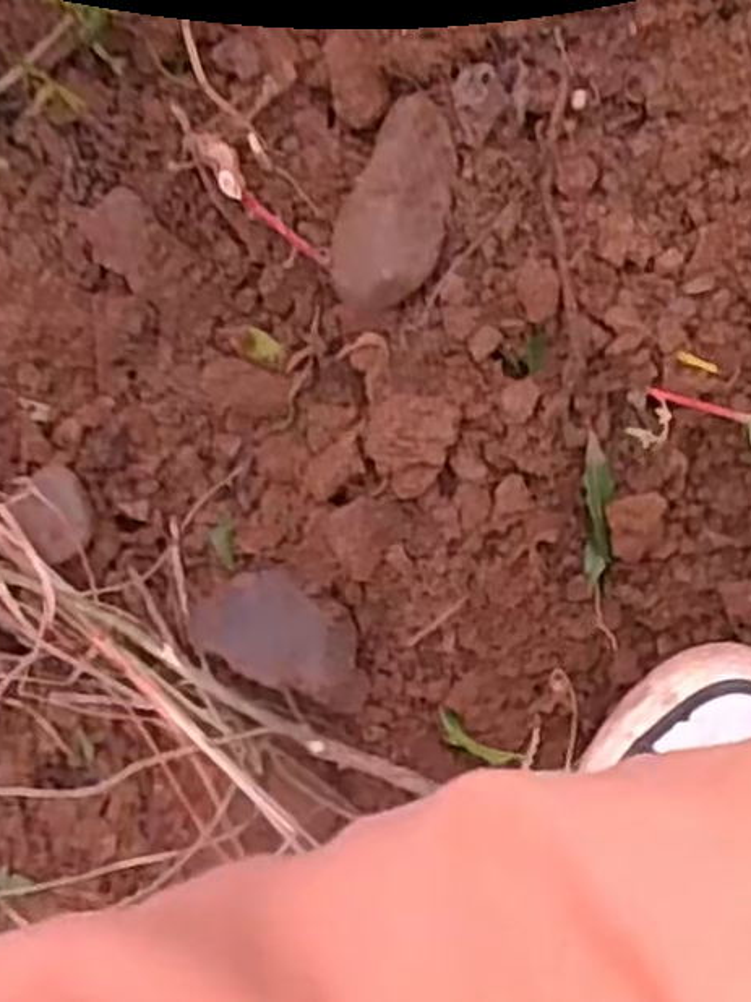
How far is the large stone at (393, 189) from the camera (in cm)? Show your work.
Edges: (427, 95), (356, 310)
True size ≈ 7.7 cm
Apparent size = sqrt((427 - 356)^2 + (310 - 95)^2) = 226 px
Focal length ≈ 1170 px
Distance = focal length * true size / apparent size = 1170 * 7.7 / 226 = 39.9 cm
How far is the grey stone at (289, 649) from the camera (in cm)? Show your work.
Edges: (199, 599), (363, 702)
True size ≈ 6.7 cm
Apparent size = sqrt((363 - 199)^2 + (702 - 599)^2) = 194 px
Distance = focal length * true size / apparent size = 1170 * 6.7 / 194 = 40.4 cm
